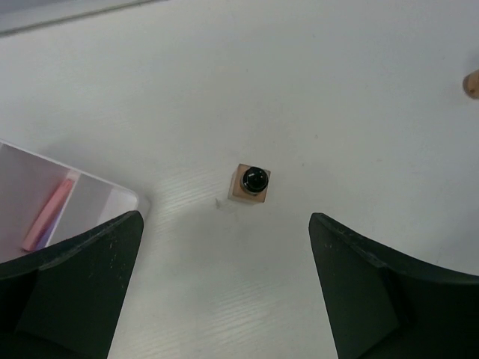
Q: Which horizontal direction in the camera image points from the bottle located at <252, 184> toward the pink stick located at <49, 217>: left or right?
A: left
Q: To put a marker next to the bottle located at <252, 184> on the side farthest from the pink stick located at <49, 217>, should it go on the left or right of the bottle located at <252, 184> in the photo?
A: right
